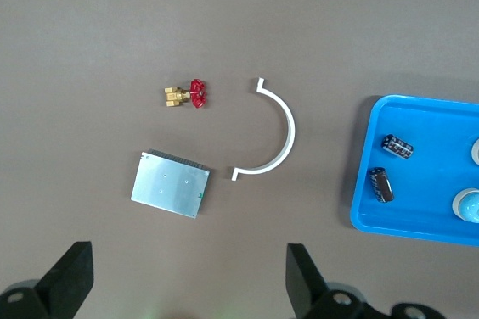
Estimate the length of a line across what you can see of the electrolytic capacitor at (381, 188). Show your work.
Actual size ≈ 6.7 cm
Edge pixels: (375, 168), (386, 202)
Apparent size = sqrt((386 - 375)^2 + (202 - 168)^2) = 36 px
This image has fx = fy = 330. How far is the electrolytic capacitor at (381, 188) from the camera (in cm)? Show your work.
Depth = focal length * actual size / apparent size = 330 * 6.7 / 36 = 61.4 cm
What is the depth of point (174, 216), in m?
0.67
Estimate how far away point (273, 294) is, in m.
0.69
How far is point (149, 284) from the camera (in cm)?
69.6
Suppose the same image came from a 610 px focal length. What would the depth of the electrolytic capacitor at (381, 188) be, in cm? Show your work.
Depth = focal length * actual size / apparent size = 610 * 6.7 / 36 = 113.5 cm
